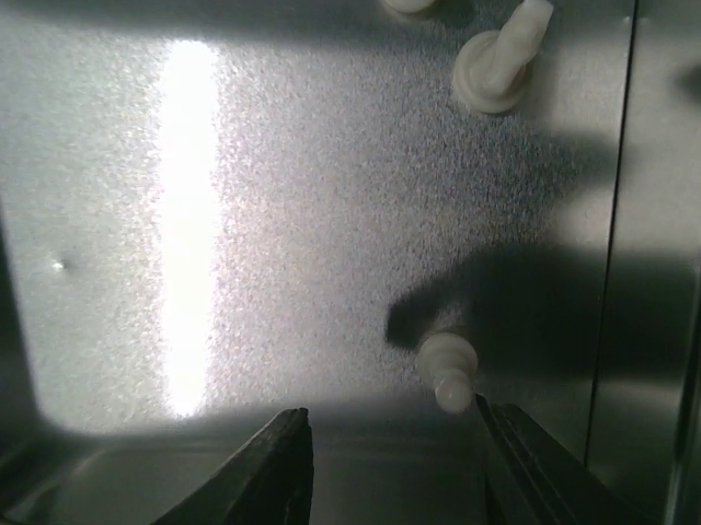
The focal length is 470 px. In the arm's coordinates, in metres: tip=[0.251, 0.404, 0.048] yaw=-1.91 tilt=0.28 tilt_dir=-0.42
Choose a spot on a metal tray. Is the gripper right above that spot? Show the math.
Metal tray: pixel (93, 275)
Spot straight below the gripper: (402, 369)
Gap right in the image ~ -0.084 m
Gap up in the image ~ 0.027 m
Image right, in the arm's axes = (cos(yaw), sin(yaw)) = (cos(-1.91), sin(-1.91)) = (-0.333, -0.943)
Image up, in the arm's axes = (-sin(yaw), cos(yaw)) = (0.943, -0.333)
Move = gap right * image right + gap up * image up = -0.084 * (-0.333, -0.943) + 0.027 * (0.943, -0.333) = (0.053, 0.070) m
New position = tip + move = (0.251, 0.404) + (0.053, 0.070) = (0.304, 0.474) m
Length of the move = sqrt(0.053**2 + 0.070**2) = 0.088 m
Lined up (within 0.02 m)? 0.088 >= 0.02, so no
